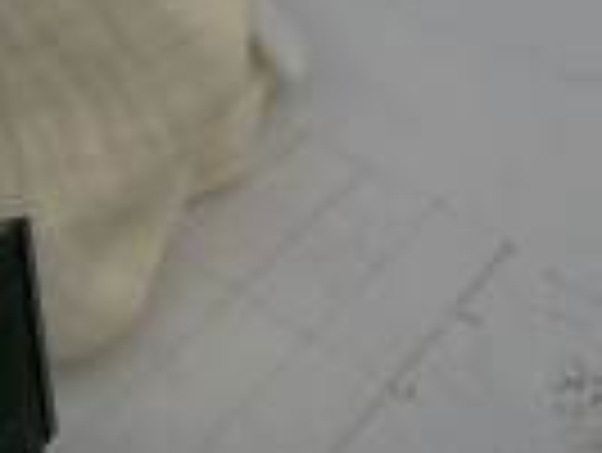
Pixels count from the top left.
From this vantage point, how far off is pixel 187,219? In this image, the depth of pixel 187,219 is roughly 22.2 centimetres.
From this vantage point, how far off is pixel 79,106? In this image, the depth of pixel 79,106 is roughly 18.0 centimetres.
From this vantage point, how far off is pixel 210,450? In this image, the depth of pixel 210,450 is roughly 18.2 centimetres.
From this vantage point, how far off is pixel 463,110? In this image, the depth of pixel 463,110 is roughly 24.9 centimetres.
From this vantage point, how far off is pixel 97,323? In this image, the depth of pixel 97,323 is roughly 18.9 centimetres.
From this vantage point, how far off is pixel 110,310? In this image, the depth of pixel 110,310 is roughly 18.9 centimetres.
